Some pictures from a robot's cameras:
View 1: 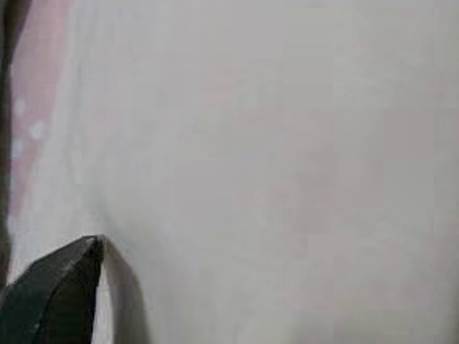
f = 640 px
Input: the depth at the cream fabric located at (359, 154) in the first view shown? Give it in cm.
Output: 6.9 cm
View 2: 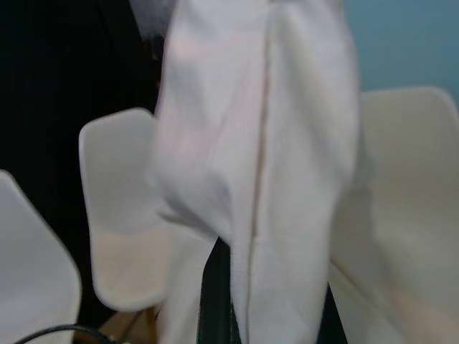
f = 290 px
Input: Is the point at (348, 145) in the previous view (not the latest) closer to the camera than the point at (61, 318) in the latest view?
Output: Yes
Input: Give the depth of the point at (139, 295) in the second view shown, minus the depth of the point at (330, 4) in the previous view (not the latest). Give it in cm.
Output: 74.2 cm
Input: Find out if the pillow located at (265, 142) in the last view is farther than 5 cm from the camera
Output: Yes
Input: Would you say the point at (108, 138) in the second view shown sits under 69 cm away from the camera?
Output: No
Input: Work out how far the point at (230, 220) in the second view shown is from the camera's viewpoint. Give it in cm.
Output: 7.2 cm
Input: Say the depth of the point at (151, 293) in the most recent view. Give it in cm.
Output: 81.1 cm
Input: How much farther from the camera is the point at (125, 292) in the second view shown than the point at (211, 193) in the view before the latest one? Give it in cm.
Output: 73.4 cm
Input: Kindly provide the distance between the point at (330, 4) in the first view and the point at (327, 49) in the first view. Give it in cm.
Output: 0.5 cm
